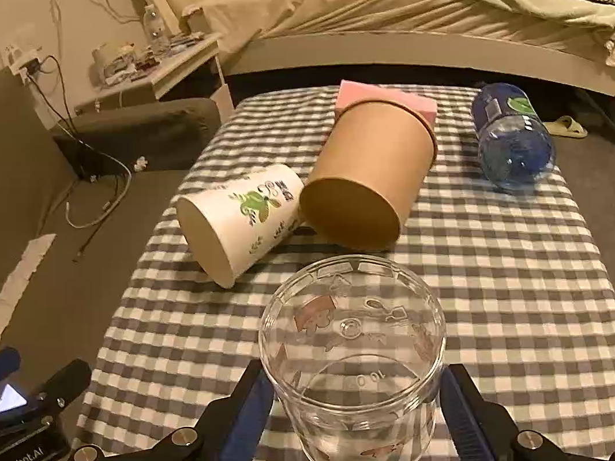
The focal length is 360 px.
Prompt: Coming at the brown paper cup seen at (359, 192) from the side opposite the blue bottle seen at (516, 145): is that the left or right in the camera image?
1: right
2: left
Response: 2

Prompt: If a robot that mixes up left and right were told to grab the one on the left in this view, which of the blue bottle seen at (516, 145) or the brown paper cup seen at (359, 192) would it grab?
1: the brown paper cup
2: the blue bottle
Response: 2

Prompt: Measuring distance in pixels from the image's bottom edge, which of the blue bottle seen at (516, 145) or the white paper cup seen at (231, 224) is farther?
1: the white paper cup
2: the blue bottle
Response: 2

